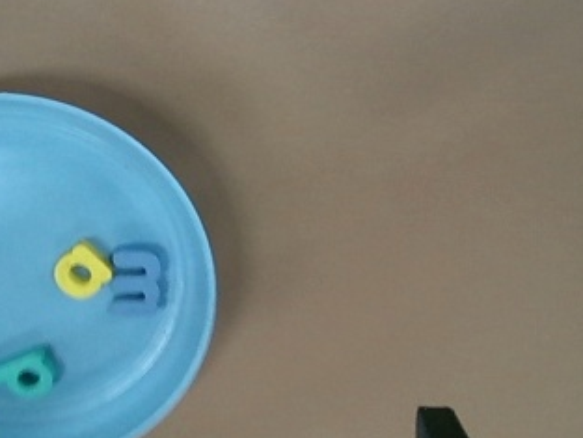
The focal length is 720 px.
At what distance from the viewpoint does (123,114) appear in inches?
13.63

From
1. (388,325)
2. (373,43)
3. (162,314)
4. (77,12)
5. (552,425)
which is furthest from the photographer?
(552,425)

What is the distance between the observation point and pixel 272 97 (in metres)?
0.353

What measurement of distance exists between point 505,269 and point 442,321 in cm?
4.4

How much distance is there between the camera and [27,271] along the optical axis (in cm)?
36.3

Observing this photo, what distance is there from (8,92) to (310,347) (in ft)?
0.676

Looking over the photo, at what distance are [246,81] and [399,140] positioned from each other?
0.275 feet

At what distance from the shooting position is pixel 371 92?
14.12 inches

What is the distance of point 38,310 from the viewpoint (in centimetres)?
37.1

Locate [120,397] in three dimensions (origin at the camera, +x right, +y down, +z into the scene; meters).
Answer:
(-0.091, 0.094, 0.387)

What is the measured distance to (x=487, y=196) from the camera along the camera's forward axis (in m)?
0.385

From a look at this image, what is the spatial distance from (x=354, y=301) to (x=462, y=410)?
0.097m

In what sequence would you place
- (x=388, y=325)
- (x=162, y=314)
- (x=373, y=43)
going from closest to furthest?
(x=373, y=43)
(x=162, y=314)
(x=388, y=325)

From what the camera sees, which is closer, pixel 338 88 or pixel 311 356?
pixel 338 88

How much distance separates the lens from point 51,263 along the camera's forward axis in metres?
0.363

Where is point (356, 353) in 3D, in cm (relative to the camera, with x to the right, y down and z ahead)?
(3.5, 7.3, 40.7)

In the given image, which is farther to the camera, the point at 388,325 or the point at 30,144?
the point at 388,325

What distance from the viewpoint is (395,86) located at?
0.359m

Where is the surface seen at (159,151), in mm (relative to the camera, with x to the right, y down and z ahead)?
(-66, -34, 355)

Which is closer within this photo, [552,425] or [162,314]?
[162,314]

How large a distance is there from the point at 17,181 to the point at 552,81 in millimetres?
272

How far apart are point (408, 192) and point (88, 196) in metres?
0.163

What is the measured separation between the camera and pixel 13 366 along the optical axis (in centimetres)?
37.2
